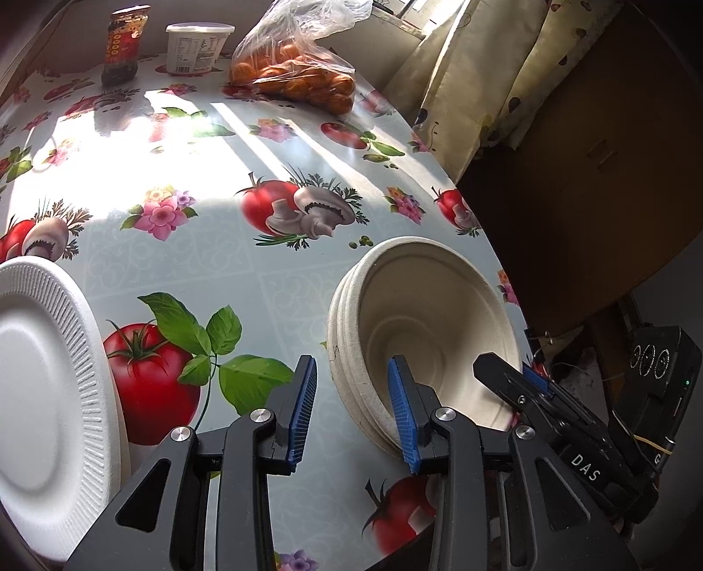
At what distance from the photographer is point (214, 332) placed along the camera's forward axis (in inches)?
5.52

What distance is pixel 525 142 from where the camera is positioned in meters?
0.70

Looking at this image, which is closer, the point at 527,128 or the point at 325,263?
the point at 325,263

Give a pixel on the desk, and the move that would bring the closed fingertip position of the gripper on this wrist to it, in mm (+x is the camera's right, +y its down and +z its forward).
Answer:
[185,272], offset (-103, -48, 16)

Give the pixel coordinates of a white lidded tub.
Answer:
[198,44]

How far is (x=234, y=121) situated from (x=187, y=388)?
27.9 centimetres

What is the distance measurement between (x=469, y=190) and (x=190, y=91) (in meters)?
0.97

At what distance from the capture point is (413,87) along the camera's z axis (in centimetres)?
54.4

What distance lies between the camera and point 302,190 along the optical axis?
22.9cm

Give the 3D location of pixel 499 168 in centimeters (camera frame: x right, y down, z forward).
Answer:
(55.3, -46.5, 80.1)

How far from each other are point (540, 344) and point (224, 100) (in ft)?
1.74

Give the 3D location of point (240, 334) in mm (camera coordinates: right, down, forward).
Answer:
(-63, 24, 147)

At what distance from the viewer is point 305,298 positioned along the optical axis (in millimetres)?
179

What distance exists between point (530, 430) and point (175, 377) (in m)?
0.16

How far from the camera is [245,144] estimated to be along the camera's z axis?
0.23 m

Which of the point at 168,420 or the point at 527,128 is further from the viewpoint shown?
the point at 527,128

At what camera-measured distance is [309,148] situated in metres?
0.27

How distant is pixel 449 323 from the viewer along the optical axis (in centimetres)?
18.4

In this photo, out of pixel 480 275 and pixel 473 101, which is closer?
pixel 480 275
